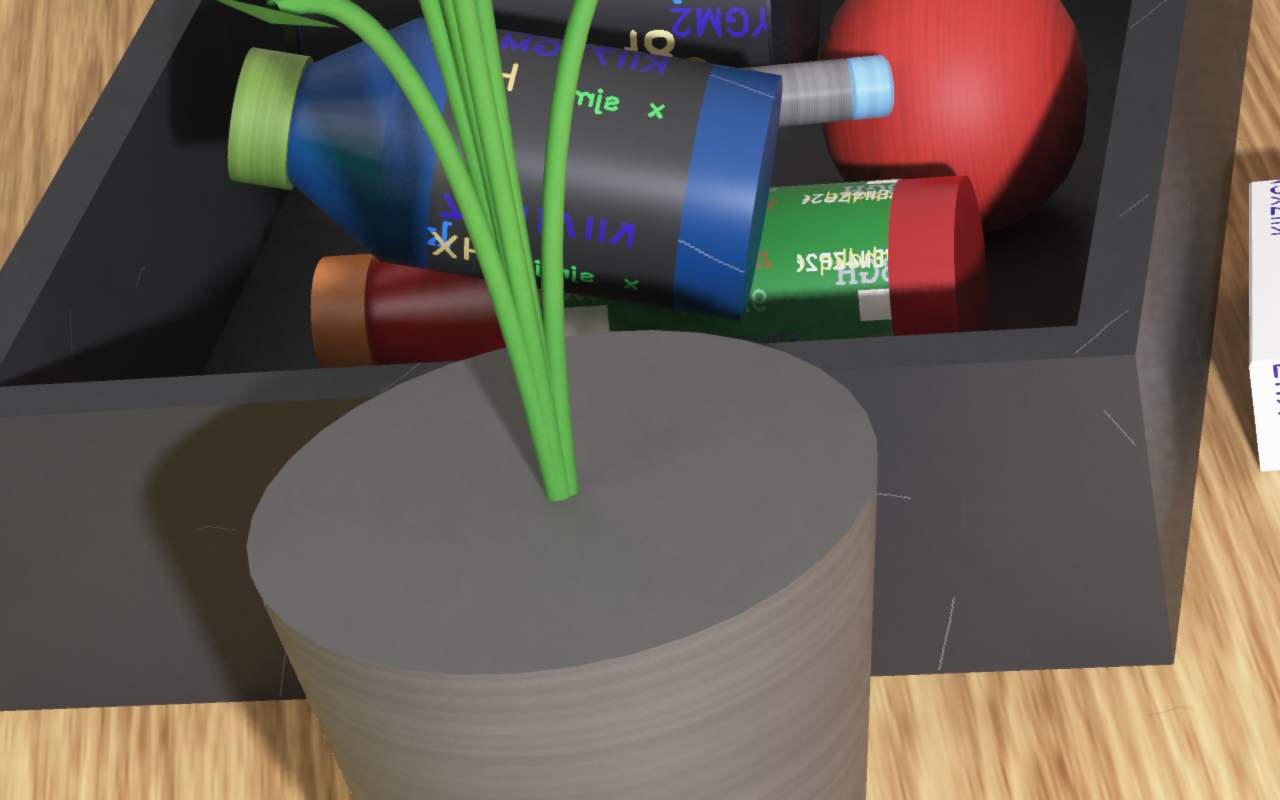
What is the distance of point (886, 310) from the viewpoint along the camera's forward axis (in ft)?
3.378

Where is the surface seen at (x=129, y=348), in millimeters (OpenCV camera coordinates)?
(-119, -12, 1071)

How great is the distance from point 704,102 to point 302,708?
0.157 m

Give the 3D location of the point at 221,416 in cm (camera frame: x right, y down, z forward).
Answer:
(-8.8, 0.3, 95.9)

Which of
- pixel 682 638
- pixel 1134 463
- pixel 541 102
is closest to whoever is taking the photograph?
pixel 682 638

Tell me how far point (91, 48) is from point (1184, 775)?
1.646 ft

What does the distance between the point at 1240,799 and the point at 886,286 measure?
17.2 cm

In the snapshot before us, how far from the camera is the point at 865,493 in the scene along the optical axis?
0.826 metres

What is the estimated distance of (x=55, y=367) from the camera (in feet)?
3.354

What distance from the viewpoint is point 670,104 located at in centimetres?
99.1

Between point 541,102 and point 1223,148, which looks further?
point 1223,148

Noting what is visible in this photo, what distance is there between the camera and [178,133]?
3.656 ft

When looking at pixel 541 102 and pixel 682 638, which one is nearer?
pixel 682 638

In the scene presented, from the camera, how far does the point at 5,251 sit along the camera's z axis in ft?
3.950

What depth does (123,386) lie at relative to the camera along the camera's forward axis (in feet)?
3.188

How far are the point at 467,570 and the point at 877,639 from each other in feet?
0.521

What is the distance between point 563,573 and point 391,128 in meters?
0.197

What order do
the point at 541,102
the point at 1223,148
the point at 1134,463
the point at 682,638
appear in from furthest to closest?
the point at 1223,148
the point at 541,102
the point at 1134,463
the point at 682,638

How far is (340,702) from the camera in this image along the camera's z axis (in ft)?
2.697

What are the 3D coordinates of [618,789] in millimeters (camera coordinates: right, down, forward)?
(-4, 69, 812)

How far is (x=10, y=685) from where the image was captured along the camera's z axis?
1.006 metres

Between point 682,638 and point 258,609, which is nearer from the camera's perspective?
point 682,638

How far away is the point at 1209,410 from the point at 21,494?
0.268 meters
